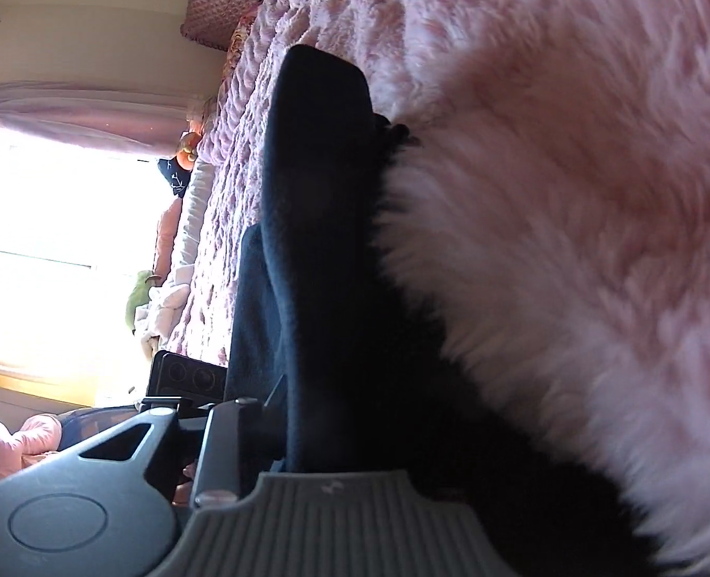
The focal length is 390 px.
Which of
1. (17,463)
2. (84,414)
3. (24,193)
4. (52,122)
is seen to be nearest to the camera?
(17,463)

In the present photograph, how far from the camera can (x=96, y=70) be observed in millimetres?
1665

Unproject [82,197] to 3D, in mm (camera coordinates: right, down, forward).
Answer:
(-1815, -622, 2125)

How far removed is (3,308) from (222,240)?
2204mm

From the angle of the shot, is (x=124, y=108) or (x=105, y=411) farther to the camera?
(x=124, y=108)

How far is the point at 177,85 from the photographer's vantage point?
1855 mm

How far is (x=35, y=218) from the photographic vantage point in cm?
193.2

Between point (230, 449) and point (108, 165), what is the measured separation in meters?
2.759

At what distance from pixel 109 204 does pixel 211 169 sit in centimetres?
103.5

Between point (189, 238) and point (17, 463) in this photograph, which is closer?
point (17, 463)

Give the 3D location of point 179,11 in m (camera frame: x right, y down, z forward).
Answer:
(-1.122, -1.833, 1.926)

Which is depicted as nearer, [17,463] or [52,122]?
[17,463]

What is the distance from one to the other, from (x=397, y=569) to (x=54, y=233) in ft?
9.214

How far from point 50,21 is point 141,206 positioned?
1.579m

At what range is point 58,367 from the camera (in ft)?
4.560

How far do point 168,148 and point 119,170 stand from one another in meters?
0.691

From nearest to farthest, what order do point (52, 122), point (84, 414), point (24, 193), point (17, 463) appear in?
1. point (17, 463)
2. point (84, 414)
3. point (52, 122)
4. point (24, 193)

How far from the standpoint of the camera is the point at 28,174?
1.864 meters

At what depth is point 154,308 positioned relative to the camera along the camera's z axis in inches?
63.96

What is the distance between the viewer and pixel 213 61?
2001 millimetres

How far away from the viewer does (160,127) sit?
1.784 metres

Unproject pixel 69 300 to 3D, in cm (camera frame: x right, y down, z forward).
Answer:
(-181.8, 7.1, 203.8)

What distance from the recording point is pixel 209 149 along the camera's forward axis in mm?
1592
